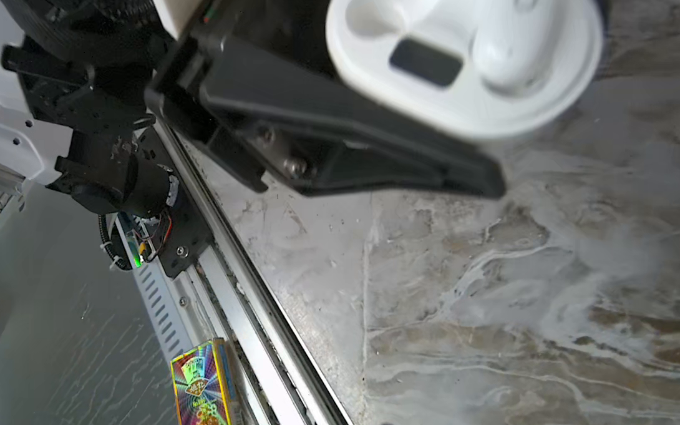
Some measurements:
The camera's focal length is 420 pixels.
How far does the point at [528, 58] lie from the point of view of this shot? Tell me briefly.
Roughly 10 cm from the viewpoint.
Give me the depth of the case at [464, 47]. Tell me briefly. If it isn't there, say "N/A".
Approximately 10 cm.
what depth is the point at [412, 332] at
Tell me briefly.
Around 34 cm.
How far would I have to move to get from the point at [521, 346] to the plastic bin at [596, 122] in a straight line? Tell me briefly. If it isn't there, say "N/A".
N/A
